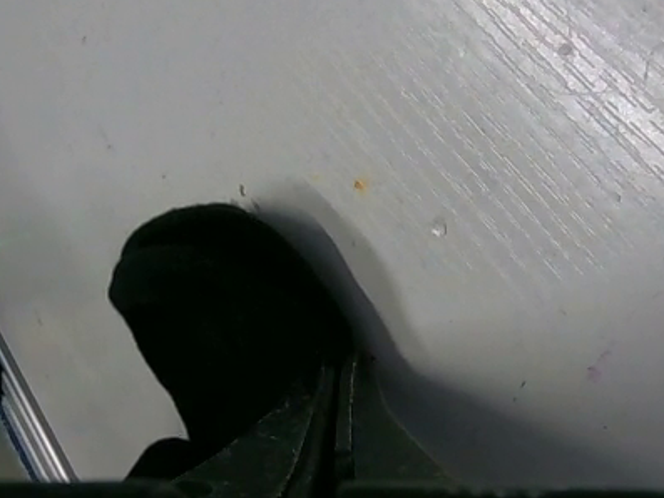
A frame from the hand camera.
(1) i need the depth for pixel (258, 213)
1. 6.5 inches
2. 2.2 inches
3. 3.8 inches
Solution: 1.
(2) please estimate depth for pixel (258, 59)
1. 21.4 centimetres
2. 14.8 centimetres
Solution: 2.
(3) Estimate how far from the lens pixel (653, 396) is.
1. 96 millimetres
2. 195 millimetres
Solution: 1.
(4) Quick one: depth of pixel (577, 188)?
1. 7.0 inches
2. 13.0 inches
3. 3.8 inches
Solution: 3.
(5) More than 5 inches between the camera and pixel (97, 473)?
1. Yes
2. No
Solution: 1.
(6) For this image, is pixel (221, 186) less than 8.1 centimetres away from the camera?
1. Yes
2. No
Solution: 2.
